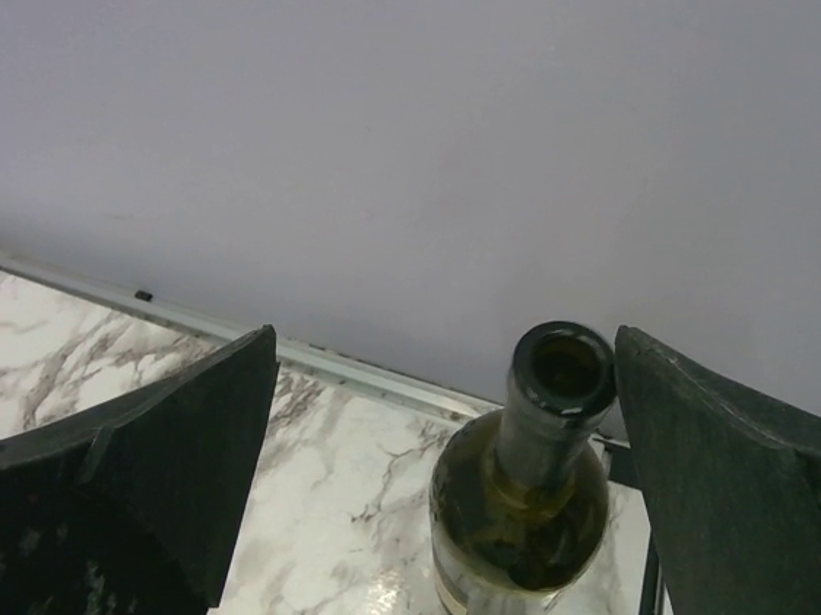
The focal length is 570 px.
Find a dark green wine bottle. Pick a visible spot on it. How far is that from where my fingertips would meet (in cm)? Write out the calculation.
Where the fingertips would meet: pixel (443, 343), depth ≈ 14.9 cm
Dark green wine bottle: pixel (517, 491), depth ≈ 18.5 cm
Ahead = object depth - fingertip depth = 18.5 - 14.9 = 3.6 cm
Right of the fingertips ≈ 2.3 cm
Down from the fingertips ≈ 5.3 cm
Distance = √(ahead² + right² + down²) = √(3.6² + 2.3² + 5.3²) = 6.8 cm
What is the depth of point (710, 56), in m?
0.23
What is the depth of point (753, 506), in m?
0.08
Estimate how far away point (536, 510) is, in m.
0.19
